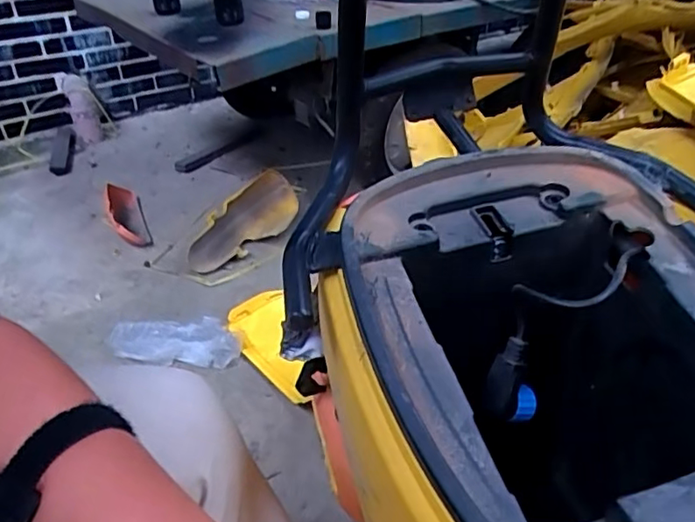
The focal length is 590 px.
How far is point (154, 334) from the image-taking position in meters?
1.209

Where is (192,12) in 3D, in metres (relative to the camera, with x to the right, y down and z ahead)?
(-0.329, -0.526, 1.254)

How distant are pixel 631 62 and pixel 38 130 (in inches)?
70.83

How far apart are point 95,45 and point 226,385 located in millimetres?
1264

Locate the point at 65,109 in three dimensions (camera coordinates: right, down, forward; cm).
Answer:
(-90.9, -48.9, 190.4)

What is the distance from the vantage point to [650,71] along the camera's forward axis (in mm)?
1574

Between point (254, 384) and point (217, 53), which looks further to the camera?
point (217, 53)

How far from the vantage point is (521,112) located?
0.570m

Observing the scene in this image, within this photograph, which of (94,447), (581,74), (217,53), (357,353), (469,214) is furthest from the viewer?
(581,74)

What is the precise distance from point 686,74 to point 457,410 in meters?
1.122

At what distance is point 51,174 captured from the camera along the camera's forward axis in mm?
1849

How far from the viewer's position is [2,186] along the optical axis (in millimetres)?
1763

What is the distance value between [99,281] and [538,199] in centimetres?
117.5

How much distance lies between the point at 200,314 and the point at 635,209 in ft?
3.095

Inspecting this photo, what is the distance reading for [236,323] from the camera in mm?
1179

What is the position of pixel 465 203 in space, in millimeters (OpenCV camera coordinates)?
(91, -44, 459)

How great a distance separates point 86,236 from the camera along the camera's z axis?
1.544 m

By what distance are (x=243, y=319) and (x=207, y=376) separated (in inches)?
5.26

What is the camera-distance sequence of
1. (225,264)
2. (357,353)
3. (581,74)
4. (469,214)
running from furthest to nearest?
1. (581,74)
2. (225,264)
3. (469,214)
4. (357,353)

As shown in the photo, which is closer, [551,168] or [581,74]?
[551,168]

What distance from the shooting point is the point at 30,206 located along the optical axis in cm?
169.9

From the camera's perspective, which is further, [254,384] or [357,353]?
[254,384]

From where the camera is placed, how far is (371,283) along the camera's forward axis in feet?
1.329
